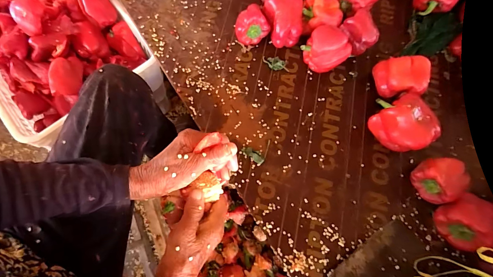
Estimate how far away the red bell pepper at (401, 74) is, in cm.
48.4
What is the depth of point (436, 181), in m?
0.40
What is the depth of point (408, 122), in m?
0.41
